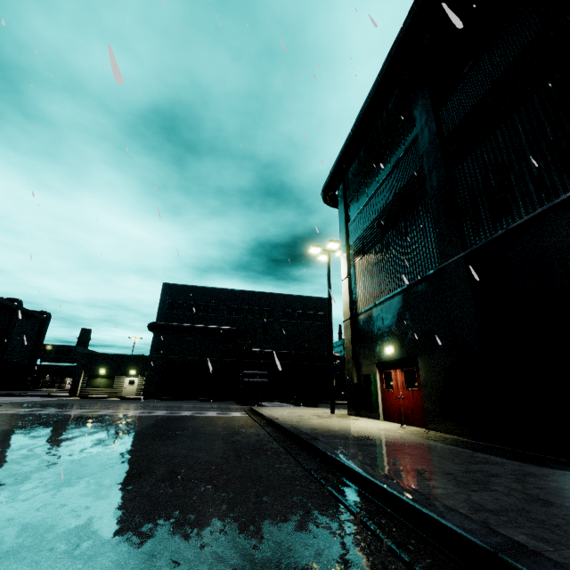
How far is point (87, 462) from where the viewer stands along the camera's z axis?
17.0ft

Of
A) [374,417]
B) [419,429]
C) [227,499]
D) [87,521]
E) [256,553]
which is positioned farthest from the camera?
[374,417]

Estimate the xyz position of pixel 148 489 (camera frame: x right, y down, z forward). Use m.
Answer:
(-1.87, 2.80, 3.90)

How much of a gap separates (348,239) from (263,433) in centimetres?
1196

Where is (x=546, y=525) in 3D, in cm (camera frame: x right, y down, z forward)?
(229, 211, 249)

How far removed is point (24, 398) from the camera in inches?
1089

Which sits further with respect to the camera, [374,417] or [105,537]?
[374,417]

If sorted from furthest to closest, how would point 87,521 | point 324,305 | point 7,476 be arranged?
point 324,305, point 7,476, point 87,521

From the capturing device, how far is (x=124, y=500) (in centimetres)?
348

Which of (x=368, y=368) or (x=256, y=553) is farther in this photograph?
(x=368, y=368)

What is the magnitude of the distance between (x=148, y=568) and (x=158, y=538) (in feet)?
1.60

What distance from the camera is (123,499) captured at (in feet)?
11.6

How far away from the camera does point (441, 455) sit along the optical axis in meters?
5.34

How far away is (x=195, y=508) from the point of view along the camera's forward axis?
3309 mm

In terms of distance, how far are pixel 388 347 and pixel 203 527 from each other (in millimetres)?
10144

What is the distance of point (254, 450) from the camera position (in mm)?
6691

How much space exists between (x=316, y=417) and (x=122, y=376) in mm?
31554

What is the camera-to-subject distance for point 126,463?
5.19 m

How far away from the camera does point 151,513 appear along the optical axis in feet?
10.4

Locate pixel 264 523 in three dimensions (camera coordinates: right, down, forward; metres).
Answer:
(-0.22, 2.51, 3.00)

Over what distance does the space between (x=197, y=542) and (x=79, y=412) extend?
16158 mm

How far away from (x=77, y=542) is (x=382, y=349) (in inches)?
460

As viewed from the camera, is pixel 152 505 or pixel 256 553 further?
pixel 152 505
